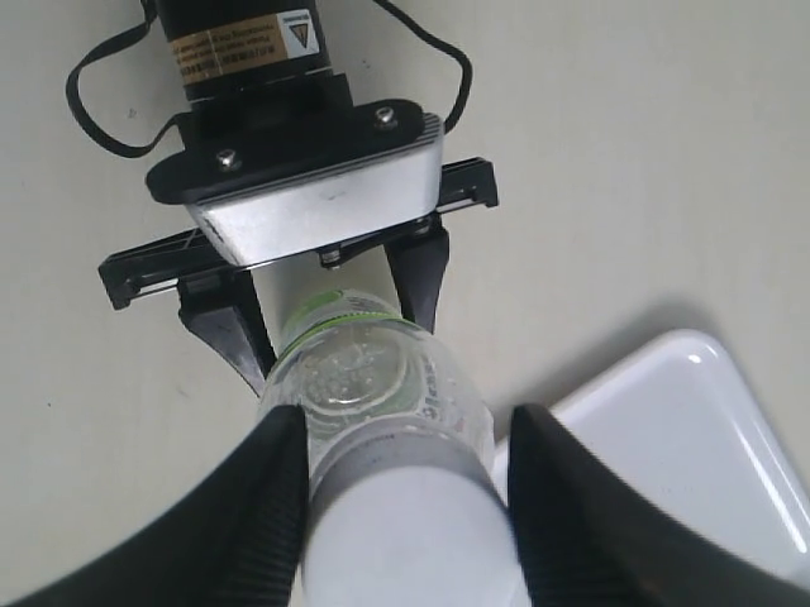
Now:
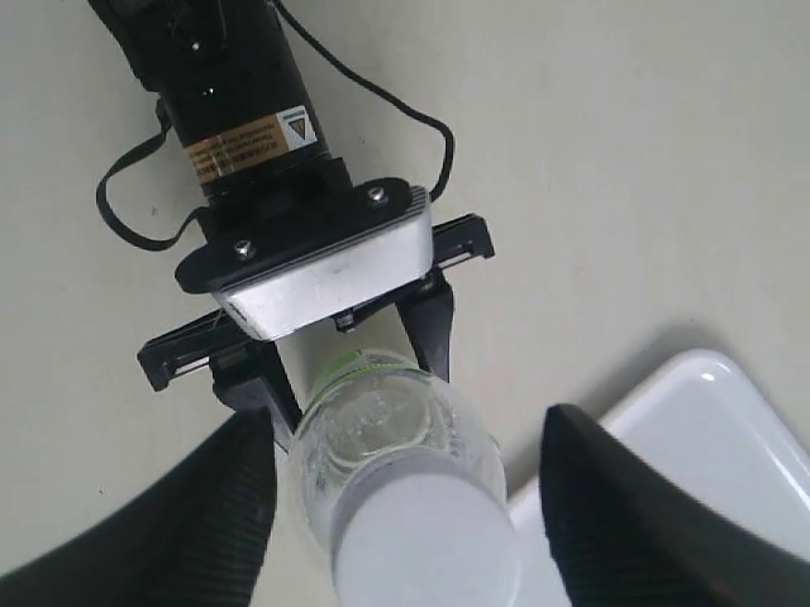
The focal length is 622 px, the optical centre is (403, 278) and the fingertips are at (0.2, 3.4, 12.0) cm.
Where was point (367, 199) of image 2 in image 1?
[374, 119]
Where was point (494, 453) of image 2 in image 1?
[483, 416]
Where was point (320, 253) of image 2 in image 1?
[314, 175]
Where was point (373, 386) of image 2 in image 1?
[359, 337]
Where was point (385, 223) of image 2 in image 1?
[391, 149]
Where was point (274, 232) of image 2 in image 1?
[263, 144]
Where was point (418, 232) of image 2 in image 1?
[427, 163]
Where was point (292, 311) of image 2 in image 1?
[277, 237]
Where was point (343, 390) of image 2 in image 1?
[326, 338]
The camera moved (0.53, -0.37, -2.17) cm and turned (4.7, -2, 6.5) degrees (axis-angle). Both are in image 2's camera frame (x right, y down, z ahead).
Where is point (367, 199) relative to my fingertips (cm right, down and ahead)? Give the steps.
In image 1: (374, 119)
Lens distortion: small
Without the rotation = (374, 119) rotated by (-4.7, 2, -6.5) degrees = (381, 175)
Disparity in y = 175 - 199 = -24 px
Pixels from centre = 175 - 278 = -103 px
Depth = (focal length · move down - pixels from centre · move ahead) / disparity = (622 · (-0.37) - (-103) · (-2.17)) / (-24) = (-230.14 - 223.51) / (-24) = -453.65 / (-24) = 18.9 cm
Right of the camera = (x - centre x) · depth / focal length = (367 - 403) · 18.9 / 622 = -1.1 cm
Down from the camera = (y - centre y) · depth / focal length = (199 - 278) · 18.9 / 622 = -2.4 cm
From the fingertips = (right, down, depth) - fingertips = (-1.1, -2.4, 18.9) - (0.2, 3.4, 12.0) = (-1.3, -5.8, 6.9) cm
Between the fingers? no
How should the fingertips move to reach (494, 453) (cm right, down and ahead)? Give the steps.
In image 1: (483, 416)
Lens distortion: small
Without the rotation = (483, 416) rotated by (-4.7, 2, -6.5) degrees = (526, 460)
Disparity in x = 526 - 494 = 32 px
Pixels from centre = 526 - 403 = 123 px
Depth = (focal length · move right - pixels from centre · move ahead) / disparity = (622 · 0.53 - 123 · (-2.17)) / 32 = (329.66 - (-266.91)) / 32 = 596.57 / 32 = 18.6 cm
Right of the camera = (x - centre x) · depth / focal length = (494 - 403) · 18.6 / 622 = 2.7 cm
Down from the camera = (y - centre y) · depth / focal length = (453 - 278) · 18.6 / 622 = 5.2 cm
From the fingertips = (right, down, depth) - fingertips = (2.7, 5.2, 18.6) - (0.2, 3.4, 12.0) = (2.5, 1.8, 6.6) cm
Between the fingers? no
